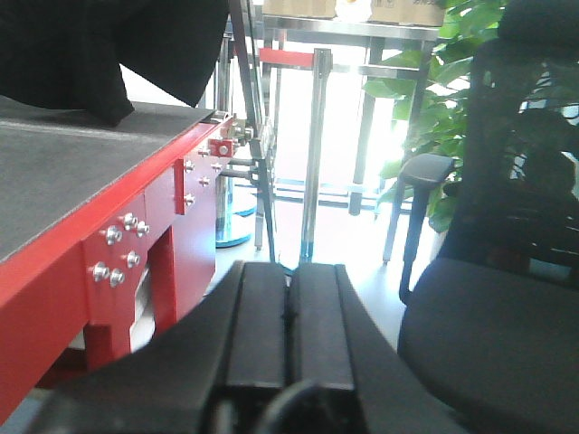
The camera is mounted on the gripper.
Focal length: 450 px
lens-to-red-framed counter @ (55, 173) distance (cm): 54.7
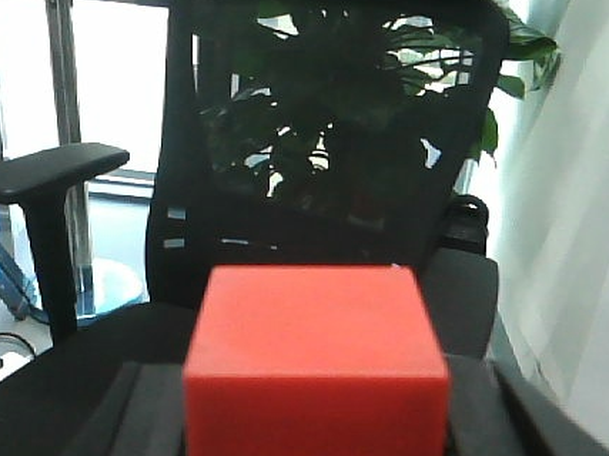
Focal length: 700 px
lens-to-chair @ (320, 113) distance (cm): 99.8
